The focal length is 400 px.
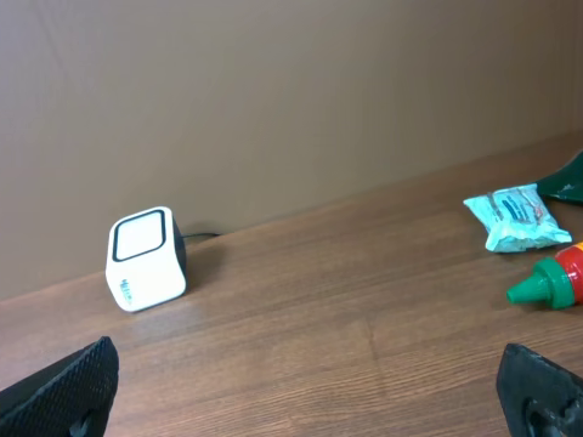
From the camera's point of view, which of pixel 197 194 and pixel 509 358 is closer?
pixel 509 358

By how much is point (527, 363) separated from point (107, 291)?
600mm

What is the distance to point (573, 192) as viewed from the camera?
0.438 metres

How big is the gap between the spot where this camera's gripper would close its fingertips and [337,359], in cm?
26.4

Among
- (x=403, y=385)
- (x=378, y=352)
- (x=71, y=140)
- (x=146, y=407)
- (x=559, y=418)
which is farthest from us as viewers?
(x=71, y=140)

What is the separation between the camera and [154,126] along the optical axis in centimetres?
57.4

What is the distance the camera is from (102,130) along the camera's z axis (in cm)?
57.0

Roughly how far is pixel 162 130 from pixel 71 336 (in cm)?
30.0

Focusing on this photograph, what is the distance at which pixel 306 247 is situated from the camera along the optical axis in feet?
1.755

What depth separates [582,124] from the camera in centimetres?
61.9

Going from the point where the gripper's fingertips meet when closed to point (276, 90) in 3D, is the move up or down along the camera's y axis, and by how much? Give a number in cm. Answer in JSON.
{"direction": "up", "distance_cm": 21.8}

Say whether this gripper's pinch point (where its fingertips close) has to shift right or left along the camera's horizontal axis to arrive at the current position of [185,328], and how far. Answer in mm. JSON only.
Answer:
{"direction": "left", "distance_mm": 123}

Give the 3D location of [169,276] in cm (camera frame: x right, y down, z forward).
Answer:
(-15.2, 7.2, 49.8)

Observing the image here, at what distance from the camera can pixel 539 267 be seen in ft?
1.040

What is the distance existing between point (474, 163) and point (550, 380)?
609 mm

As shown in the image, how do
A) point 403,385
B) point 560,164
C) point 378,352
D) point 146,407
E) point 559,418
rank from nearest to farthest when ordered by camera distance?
point 559,418 → point 403,385 → point 378,352 → point 146,407 → point 560,164

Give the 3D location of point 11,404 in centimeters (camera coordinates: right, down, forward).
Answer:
(-4.5, 3.0, 6.5)

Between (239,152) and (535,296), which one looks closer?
(535,296)

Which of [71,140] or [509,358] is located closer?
[509,358]

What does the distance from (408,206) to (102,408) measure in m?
0.509

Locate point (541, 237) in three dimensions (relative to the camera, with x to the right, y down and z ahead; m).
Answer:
(0.246, 0.019, 0.375)

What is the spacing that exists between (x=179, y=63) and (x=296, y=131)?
0.615ft

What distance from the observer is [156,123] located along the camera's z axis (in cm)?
57.2

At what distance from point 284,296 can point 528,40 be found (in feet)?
1.681

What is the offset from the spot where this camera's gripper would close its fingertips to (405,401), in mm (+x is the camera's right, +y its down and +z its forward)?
(80, 100, 191)

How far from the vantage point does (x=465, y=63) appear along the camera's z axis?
56.7 cm

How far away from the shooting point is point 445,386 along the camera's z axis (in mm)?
287
